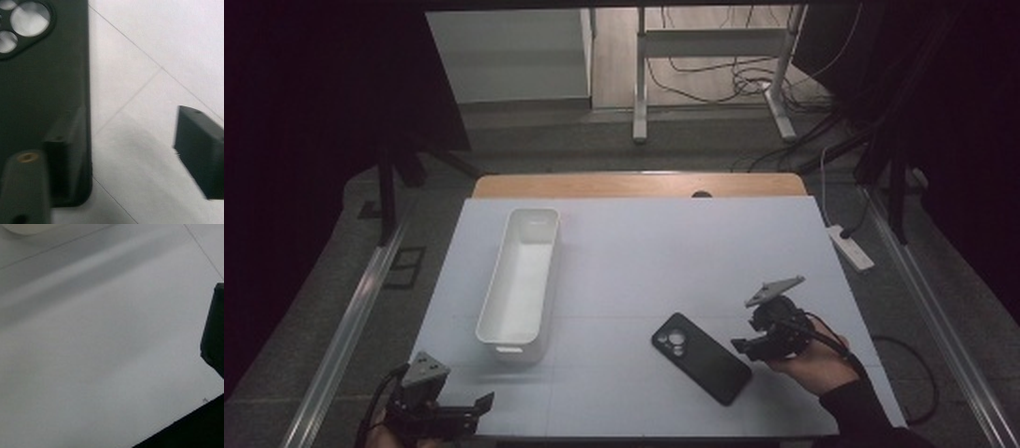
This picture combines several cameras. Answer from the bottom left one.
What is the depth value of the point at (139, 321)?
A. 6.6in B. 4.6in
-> A
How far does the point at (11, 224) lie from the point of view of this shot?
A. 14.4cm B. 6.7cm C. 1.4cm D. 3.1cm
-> A
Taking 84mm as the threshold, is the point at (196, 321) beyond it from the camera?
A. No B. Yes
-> B
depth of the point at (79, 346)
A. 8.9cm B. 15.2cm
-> B
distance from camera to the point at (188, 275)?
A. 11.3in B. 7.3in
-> B
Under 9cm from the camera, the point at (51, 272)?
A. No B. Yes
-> A
